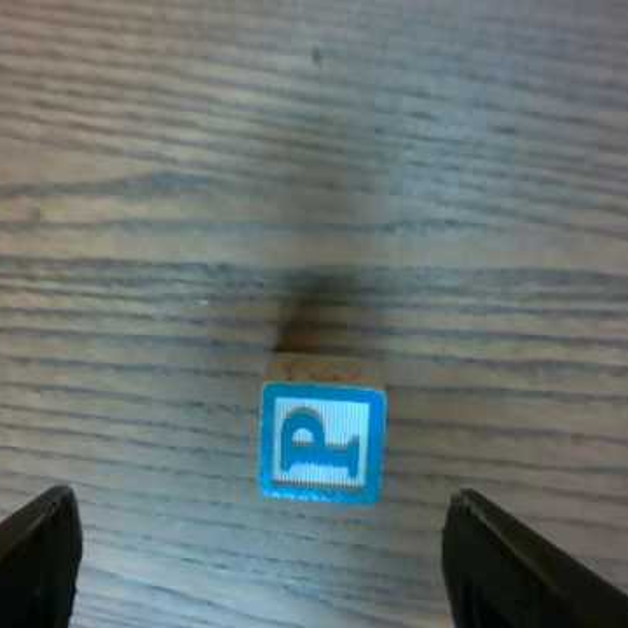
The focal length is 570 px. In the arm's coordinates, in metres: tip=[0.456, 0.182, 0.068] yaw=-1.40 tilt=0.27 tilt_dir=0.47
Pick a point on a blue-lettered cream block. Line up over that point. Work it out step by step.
Blue-lettered cream block: at (323, 407)
Where the gripper would land: (271, 432)
Gap right in the image ≈ 0.012 m
Gap up in the image ≈ 0.006 m
Image right, in the arm's axes = (cos(yaw), sin(yaw)) = (cos(-1.40), sin(-1.40)) = (0.170, -0.985)
Image up, in the arm's axes = (-sin(yaw), cos(yaw)) = (0.985, 0.170)
Move = gap right × image right + gap up × image up = 0.012 × (0.170, -0.985) + 0.006 × (0.985, 0.170) = (0.008, -0.011) m
Target = tip + move = (0.456, 0.182) + (0.008, -0.011) = (0.464, 0.171) m
Length of the move = √(0.008² + (-0.011)²) = 0.014 m
Lined up before moving (within 0.02 m)? 0.014 < 0.02, so yes
